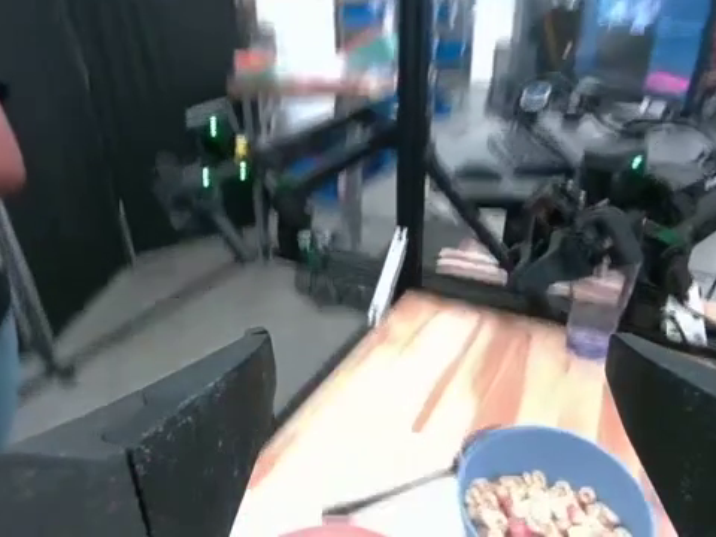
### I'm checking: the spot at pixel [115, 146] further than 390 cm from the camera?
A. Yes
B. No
B. No

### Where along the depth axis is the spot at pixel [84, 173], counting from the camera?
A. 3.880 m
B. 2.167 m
B. 2.167 m

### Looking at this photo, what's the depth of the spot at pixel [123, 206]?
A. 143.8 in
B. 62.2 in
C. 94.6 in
C. 94.6 in

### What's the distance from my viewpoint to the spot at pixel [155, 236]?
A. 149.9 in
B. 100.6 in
B. 100.6 in

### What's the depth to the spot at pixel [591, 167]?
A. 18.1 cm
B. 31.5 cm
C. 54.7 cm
C. 54.7 cm

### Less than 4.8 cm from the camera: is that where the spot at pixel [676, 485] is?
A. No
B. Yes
A. No

